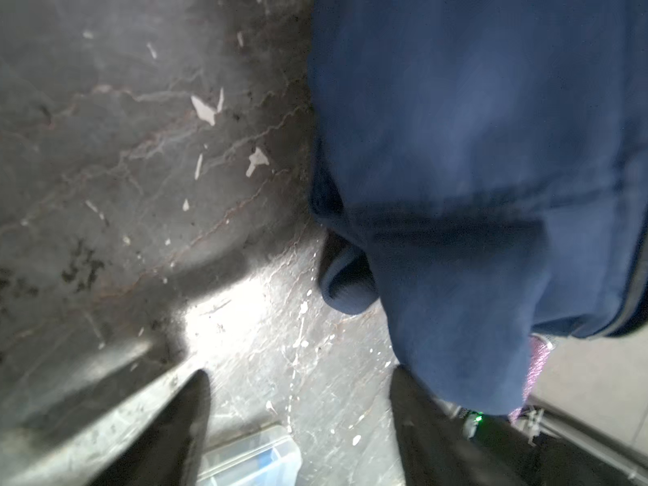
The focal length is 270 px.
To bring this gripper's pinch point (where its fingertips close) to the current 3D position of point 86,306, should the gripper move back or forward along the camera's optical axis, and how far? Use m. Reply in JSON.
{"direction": "back", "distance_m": 0.022}

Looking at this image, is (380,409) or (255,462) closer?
(255,462)

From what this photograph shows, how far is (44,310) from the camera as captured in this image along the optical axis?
67 millimetres

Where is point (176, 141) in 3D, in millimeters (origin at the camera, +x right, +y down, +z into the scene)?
(-46, -30, 80)

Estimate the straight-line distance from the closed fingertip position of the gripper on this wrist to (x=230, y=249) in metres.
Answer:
0.053

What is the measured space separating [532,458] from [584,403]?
402 mm

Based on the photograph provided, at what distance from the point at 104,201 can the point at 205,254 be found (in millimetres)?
34

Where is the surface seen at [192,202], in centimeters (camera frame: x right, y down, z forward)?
(-4.5, -1.3, 8.7)

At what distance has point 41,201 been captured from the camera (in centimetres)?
6.2

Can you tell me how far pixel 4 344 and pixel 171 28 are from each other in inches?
3.57

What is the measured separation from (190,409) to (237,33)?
11.5 cm

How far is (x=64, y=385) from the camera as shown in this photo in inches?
2.92

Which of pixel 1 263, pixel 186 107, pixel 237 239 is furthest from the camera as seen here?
pixel 237 239

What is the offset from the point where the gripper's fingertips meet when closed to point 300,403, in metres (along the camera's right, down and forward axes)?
(-0.004, 0.036, 0.058)

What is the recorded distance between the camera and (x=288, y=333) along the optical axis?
134 mm

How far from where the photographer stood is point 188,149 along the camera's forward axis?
8.3cm

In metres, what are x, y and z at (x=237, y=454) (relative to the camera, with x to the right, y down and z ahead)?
(-0.040, 0.089, 0.124)

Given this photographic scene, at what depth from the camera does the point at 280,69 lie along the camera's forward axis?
9.8cm

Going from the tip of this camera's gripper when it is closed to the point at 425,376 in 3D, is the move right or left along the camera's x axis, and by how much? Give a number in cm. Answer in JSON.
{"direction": "right", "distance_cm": 4.2}

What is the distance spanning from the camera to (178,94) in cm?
7.7

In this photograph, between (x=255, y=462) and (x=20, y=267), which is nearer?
(x=20, y=267)

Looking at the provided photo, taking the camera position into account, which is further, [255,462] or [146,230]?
[255,462]

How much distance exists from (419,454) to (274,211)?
3.50 inches

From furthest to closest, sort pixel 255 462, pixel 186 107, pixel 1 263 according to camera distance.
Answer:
pixel 255 462 → pixel 186 107 → pixel 1 263

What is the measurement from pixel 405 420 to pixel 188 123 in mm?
113

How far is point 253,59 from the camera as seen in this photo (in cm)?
9.1

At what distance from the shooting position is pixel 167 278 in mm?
88
